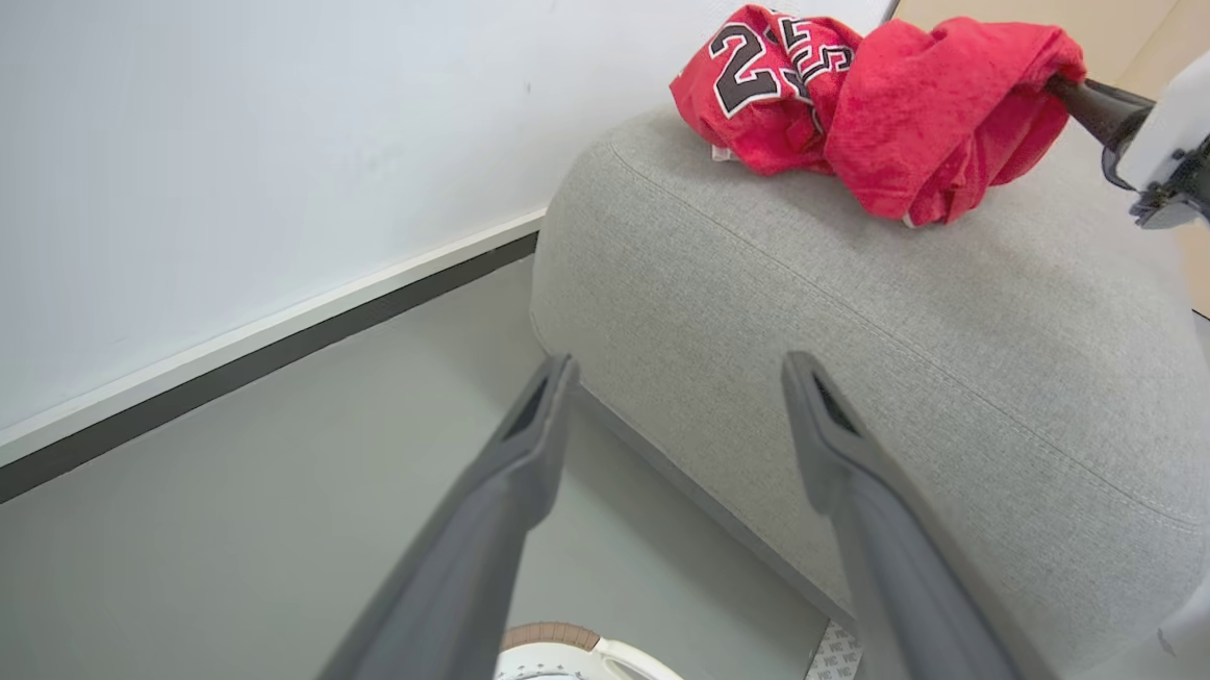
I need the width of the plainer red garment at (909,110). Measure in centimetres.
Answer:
12.8 centimetres wide.
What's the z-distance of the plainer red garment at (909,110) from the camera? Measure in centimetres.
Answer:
Roughly 31.7 centimetres.
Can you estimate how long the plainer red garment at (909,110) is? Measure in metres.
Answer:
That's around 0.273 metres.
